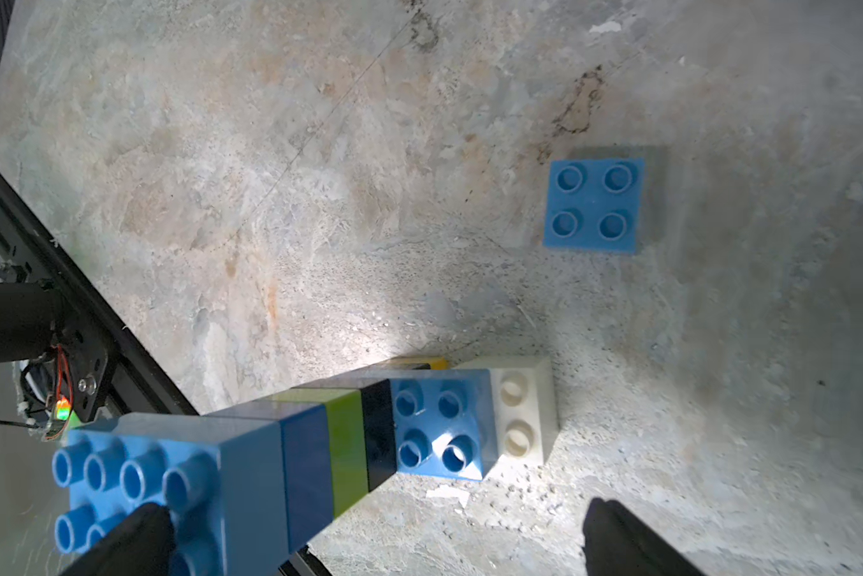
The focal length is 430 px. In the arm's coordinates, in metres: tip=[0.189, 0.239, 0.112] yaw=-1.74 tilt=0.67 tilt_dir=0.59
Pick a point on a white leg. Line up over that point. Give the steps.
White leg: at (520, 413)
Spot straight below the gripper: (454, 442)
Gap right in the picture ≈ 0.016 m
Gap up in the picture ≈ 0.005 m
Picture right, in the arm's axes = (cos(yaw), sin(yaw)) = (cos(-1.74), sin(-1.74)) = (-0.168, -0.986)
Picture up, in the arm's axes = (-sin(yaw), cos(yaw)) = (0.986, -0.168)
Move = gap right × picture right + gap up × picture up = 0.016 × (-0.168, -0.986) + 0.005 × (0.986, -0.168) = (0.002, -0.017) m
New position = tip + move = (0.189, 0.239) + (0.002, -0.017) = (0.191, 0.222) m
Distance to move = √(0.002² + (-0.017)²) = 0.017 m
Lined up before moving (within 0.02 m)? 0.017 < 0.02, so yes
